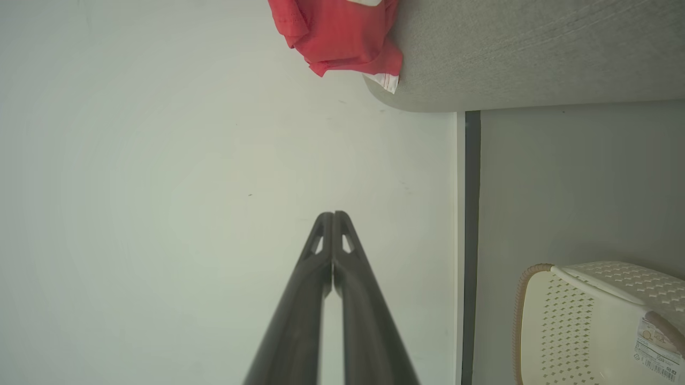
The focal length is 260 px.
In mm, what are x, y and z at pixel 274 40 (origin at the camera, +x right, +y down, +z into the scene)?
(-147, -364, 551)

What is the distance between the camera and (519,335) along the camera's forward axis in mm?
455

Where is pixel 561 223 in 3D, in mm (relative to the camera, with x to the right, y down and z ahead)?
(398, 20, 476)

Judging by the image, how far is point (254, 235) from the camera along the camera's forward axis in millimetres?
652

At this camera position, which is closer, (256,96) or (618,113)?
(618,113)

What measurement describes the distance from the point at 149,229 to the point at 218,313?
0.892ft

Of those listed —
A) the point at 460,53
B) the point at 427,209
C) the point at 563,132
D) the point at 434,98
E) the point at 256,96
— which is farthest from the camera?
the point at 427,209

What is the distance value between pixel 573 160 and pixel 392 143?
352 mm

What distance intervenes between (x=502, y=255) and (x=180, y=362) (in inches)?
34.90

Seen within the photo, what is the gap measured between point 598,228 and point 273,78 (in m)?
0.666

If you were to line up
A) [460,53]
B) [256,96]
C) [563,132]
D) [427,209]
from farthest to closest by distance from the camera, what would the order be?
[427,209], [256,96], [563,132], [460,53]

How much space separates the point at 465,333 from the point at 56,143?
115.1 cm

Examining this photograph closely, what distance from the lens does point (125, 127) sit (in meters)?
0.549

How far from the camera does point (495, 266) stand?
2.147 feet

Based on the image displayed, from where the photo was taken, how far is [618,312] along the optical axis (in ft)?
1.310

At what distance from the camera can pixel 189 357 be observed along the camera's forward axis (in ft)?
2.324

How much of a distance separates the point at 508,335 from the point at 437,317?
0.655 ft

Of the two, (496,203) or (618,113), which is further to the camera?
(496,203)

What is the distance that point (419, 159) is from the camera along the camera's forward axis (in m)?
0.668

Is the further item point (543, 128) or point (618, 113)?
point (543, 128)

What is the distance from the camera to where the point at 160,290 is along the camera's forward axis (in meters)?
0.650

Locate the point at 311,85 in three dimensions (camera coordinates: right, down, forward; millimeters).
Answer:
(-72, -283, 587)

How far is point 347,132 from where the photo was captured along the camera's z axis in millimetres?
625
